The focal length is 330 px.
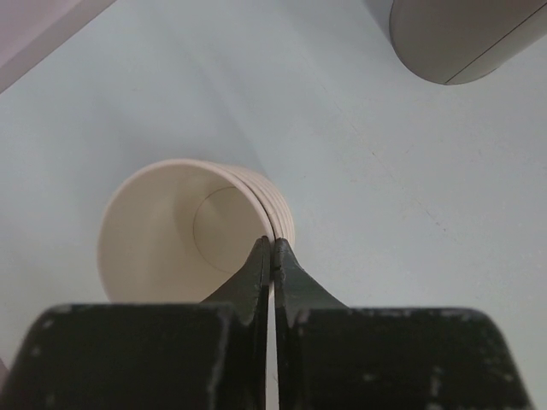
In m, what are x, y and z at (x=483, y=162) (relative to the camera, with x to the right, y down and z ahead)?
(0.173, -0.037, 0.276)

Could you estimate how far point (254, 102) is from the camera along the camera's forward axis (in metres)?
0.297

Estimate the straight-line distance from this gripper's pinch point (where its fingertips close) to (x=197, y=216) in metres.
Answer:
0.125

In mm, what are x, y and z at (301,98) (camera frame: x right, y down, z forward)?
(22, -95, 292)

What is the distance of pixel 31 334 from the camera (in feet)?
0.111

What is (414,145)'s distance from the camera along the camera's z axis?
11.11 inches

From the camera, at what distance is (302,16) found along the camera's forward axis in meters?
0.288

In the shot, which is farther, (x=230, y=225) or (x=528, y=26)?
(x=230, y=225)

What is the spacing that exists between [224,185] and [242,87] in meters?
0.100

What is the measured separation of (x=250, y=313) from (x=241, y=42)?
283 mm

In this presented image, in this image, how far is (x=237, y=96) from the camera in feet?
0.979

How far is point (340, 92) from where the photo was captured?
0.287 m

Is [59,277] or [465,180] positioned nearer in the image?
[465,180]

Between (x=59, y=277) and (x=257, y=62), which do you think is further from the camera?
(x=59, y=277)

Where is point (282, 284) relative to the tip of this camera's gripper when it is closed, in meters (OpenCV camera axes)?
(0.004, 0.004, -0.054)

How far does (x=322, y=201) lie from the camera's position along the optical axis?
29.4 cm

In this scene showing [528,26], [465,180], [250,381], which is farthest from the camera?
[465,180]

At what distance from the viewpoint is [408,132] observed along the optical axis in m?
0.282

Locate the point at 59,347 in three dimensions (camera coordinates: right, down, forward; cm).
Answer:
(-2.1, 1.4, 3.2)

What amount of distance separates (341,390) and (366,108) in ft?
0.932

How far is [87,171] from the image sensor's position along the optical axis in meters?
0.321

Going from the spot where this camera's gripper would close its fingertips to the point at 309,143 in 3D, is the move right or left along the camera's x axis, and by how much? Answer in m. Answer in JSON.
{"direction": "right", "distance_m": 0.031}

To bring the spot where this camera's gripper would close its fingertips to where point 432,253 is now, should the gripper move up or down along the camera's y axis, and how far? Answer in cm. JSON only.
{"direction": "down", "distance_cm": 2.2}

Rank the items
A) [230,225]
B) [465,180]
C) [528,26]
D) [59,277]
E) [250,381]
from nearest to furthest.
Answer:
[250,381] → [528,26] → [230,225] → [465,180] → [59,277]

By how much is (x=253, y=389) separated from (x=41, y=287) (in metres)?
0.358

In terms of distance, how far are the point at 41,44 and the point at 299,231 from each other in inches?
12.28
